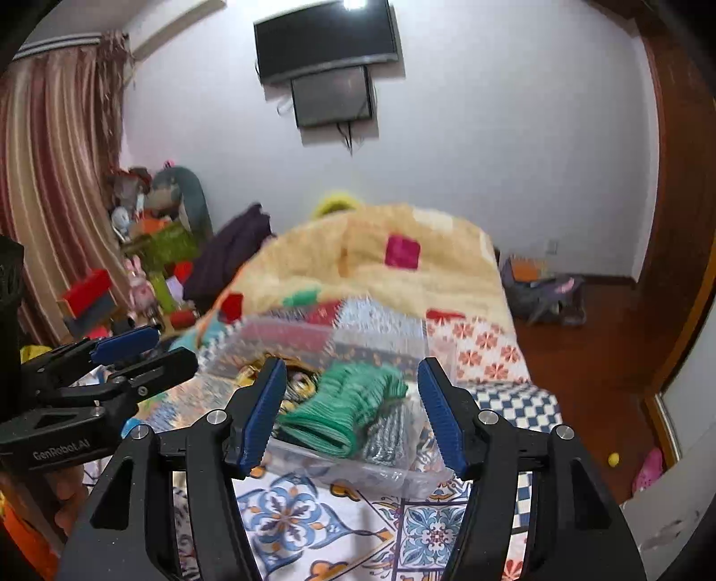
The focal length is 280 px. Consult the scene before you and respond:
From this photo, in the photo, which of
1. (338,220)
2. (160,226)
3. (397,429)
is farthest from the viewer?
(160,226)

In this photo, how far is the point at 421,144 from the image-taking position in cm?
121.7

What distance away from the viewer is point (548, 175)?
1117 mm

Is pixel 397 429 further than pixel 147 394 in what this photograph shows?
Yes

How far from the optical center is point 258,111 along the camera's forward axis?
48.95 inches

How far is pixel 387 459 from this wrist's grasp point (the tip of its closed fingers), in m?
0.10

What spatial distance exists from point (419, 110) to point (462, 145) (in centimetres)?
27.5

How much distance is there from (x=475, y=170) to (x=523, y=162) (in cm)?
29.2

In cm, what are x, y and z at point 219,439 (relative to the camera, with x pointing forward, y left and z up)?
(6.6, 3.8, -4.2)

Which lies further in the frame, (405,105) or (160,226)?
(160,226)

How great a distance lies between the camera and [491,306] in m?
0.56

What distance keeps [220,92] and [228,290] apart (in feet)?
4.48

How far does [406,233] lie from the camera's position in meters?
0.68

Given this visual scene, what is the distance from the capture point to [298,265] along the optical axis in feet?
2.41

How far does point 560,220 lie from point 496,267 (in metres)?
1.07

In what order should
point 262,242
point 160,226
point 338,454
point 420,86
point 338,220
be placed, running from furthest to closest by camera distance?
1. point 160,226
2. point 420,86
3. point 262,242
4. point 338,220
5. point 338,454

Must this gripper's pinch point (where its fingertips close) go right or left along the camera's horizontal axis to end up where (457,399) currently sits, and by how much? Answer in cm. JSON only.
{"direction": "right", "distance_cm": 3.6}

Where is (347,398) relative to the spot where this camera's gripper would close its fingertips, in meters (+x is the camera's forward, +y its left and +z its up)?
(0.067, 0.003, -0.039)

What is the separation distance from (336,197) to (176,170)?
1108mm

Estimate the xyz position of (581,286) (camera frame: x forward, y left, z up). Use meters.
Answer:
(1.035, -1.174, 0.050)

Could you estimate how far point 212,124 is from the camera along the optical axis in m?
1.31

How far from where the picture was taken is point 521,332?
1.13m

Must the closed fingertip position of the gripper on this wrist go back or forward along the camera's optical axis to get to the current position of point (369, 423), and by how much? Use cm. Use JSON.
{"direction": "forward", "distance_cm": 6.7}

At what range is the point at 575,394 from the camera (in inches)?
30.68

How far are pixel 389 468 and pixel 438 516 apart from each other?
0.09 m

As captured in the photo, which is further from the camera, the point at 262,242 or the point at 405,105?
the point at 405,105

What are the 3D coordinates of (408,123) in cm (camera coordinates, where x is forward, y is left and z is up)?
(117.0, -29.4, 86.7)
